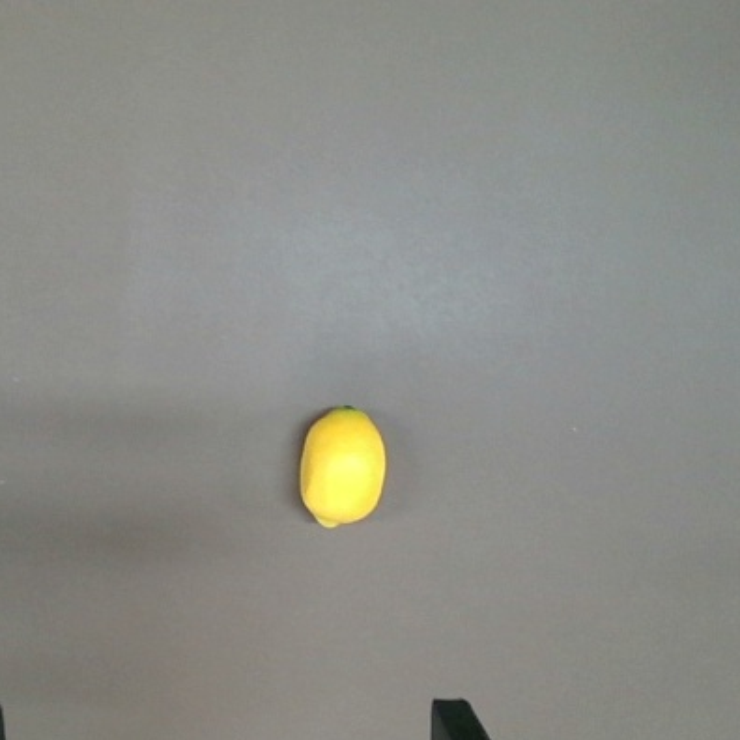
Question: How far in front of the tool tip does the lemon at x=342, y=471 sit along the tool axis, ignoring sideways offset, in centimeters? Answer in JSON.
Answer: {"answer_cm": 36.0}

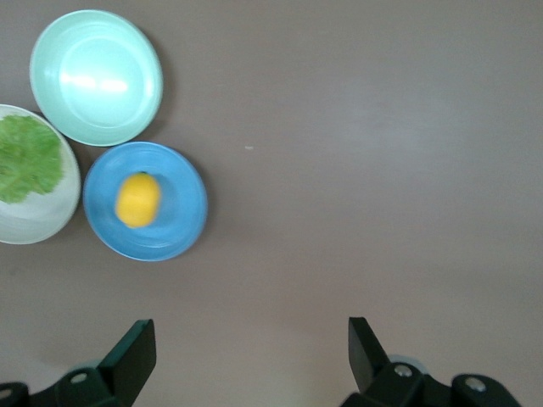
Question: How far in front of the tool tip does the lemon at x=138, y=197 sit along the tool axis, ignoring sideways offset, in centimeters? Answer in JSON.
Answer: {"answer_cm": 33.8}

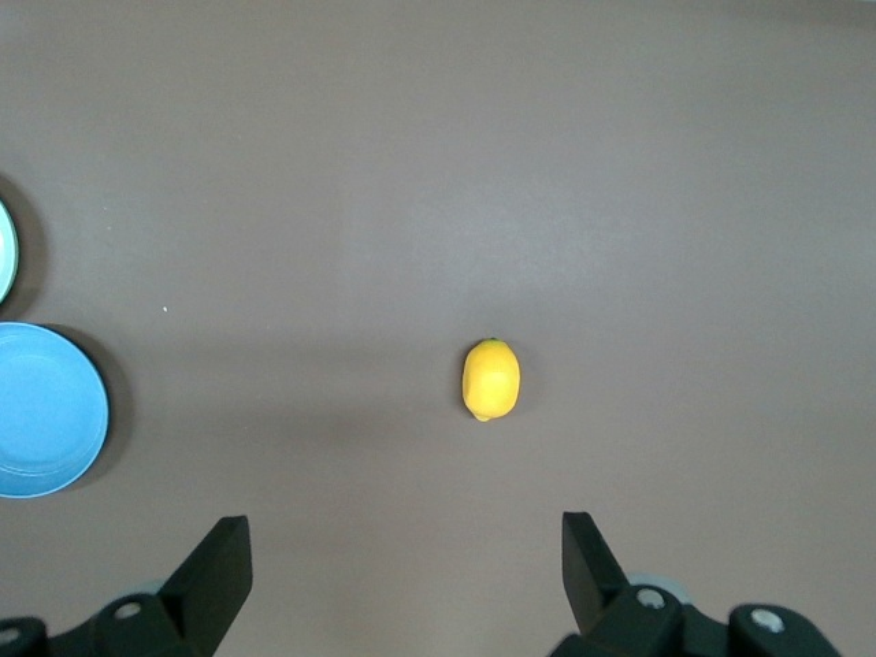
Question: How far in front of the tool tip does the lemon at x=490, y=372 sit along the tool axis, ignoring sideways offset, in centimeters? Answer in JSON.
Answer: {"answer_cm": 39.9}

